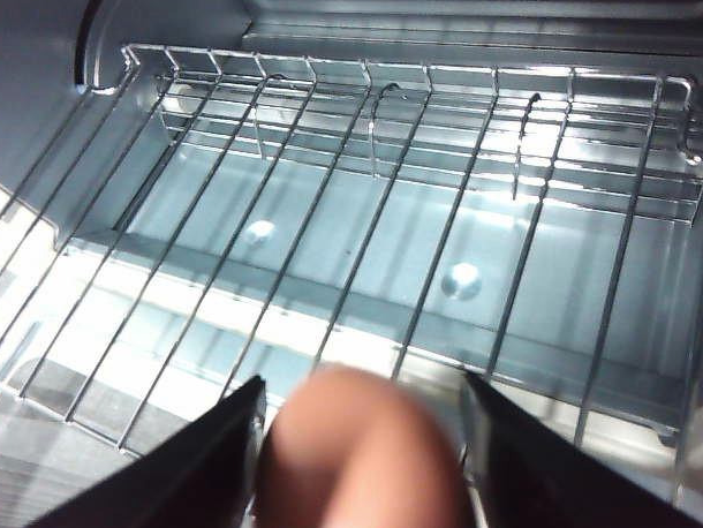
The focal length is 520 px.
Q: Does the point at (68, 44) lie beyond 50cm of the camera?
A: no
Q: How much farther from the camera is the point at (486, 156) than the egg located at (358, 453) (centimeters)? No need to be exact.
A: around 14cm
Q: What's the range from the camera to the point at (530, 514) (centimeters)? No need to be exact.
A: around 8cm
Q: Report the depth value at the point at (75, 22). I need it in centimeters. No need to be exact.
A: around 24cm
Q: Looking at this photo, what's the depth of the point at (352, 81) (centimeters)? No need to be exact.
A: around 26cm
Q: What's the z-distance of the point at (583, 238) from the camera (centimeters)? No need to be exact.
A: around 20cm
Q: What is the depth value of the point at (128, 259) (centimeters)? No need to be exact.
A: around 24cm
